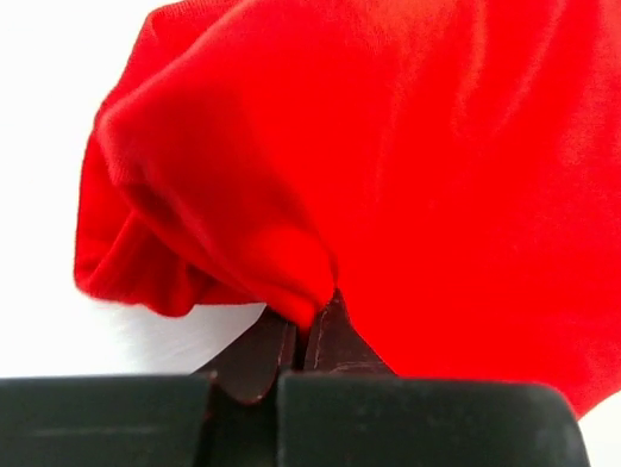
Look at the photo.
Find the distance between the spot at pixel (333, 365) and the camera. From where the picture was taken, the spot at pixel (333, 365) is about 8.3 cm away.
From the camera's point of view, which is nearer: the spot at pixel (180, 337) or the spot at pixel (248, 60)? In the comparison between the spot at pixel (180, 337) and the spot at pixel (248, 60), the closer to the camera is the spot at pixel (248, 60).
Could you estimate how far the spot at pixel (192, 415) is from the camera? As far as I can tell, the spot at pixel (192, 415) is 3.7 cm from the camera.
i need the depth for the spot at pixel (532, 105) From where the picture was taken, the spot at pixel (532, 105) is about 15.9 cm away.
Give the depth of the spot at pixel (505, 206) relative to the camera. In camera coordinates, the spot at pixel (505, 206) has a depth of 16.2 cm.
Can you estimate how far the spot at pixel (180, 337) is from the spot at pixel (22, 2)? The spot at pixel (180, 337) lies at a distance from the spot at pixel (22, 2) of about 10.0 cm.
What's the camera depth reading for the spot at pixel (22, 2)? As far as I can tell, the spot at pixel (22, 2) is 11.6 cm from the camera.
